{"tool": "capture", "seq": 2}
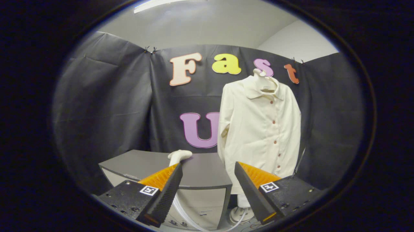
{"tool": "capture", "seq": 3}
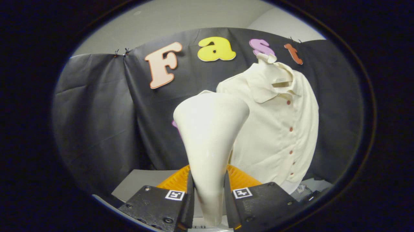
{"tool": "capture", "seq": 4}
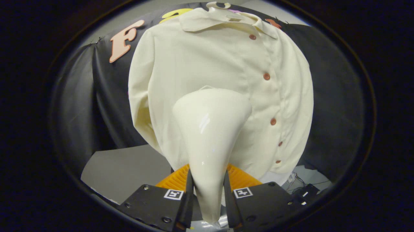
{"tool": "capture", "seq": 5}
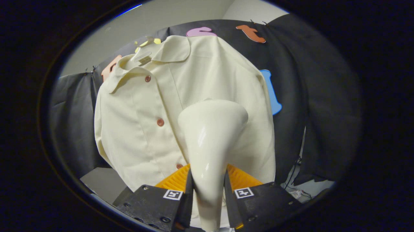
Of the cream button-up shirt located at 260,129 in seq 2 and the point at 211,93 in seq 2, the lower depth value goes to the cream button-up shirt located at 260,129 in seq 2.
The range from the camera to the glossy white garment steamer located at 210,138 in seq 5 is 105 mm.
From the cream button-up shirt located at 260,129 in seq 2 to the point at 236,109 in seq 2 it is 133 mm.
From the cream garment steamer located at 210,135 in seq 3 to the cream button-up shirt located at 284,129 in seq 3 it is 272 mm.
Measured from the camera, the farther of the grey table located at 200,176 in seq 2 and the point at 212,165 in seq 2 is the point at 212,165 in seq 2.
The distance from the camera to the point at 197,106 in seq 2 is 733 mm.
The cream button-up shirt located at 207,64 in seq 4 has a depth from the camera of 133 mm.
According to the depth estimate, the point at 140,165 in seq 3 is 506 mm from the camera.
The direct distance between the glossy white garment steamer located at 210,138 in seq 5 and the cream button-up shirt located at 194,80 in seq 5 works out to 121 mm.
